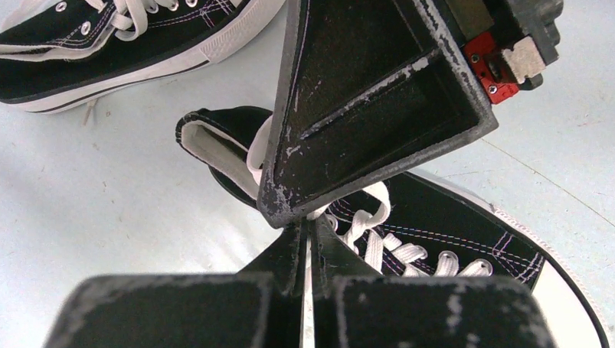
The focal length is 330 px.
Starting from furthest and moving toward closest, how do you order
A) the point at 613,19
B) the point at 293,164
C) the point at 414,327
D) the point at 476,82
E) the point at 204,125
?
the point at 613,19
the point at 204,125
the point at 293,164
the point at 476,82
the point at 414,327

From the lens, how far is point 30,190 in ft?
0.910

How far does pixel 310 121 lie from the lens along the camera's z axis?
10.6 cm

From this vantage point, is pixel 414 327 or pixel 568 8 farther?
pixel 568 8

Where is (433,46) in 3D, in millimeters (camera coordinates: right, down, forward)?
(32, -33, 83)

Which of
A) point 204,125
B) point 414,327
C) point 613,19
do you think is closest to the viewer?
point 414,327

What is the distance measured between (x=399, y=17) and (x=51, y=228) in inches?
12.09

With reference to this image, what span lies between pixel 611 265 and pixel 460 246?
101mm

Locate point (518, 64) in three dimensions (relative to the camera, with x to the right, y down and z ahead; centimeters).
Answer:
(5.3, -2.7, 8.0)

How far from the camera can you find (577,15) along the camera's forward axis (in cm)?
20.3

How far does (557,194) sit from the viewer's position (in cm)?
19.7

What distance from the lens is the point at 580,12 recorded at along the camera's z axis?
0.667 ft

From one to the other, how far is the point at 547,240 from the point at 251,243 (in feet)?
0.626

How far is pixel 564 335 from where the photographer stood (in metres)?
0.157

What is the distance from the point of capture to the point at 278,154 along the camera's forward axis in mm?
112

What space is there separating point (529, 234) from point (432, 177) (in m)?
0.063

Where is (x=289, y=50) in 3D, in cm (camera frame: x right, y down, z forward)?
(-0.5, -3.6, 9.6)

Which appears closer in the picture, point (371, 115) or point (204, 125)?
point (371, 115)

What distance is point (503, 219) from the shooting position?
17.9 cm

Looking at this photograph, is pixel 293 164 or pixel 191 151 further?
pixel 191 151

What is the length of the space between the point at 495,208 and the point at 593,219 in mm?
64

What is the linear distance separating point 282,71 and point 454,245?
13.2 cm

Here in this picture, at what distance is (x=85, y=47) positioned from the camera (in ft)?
0.723
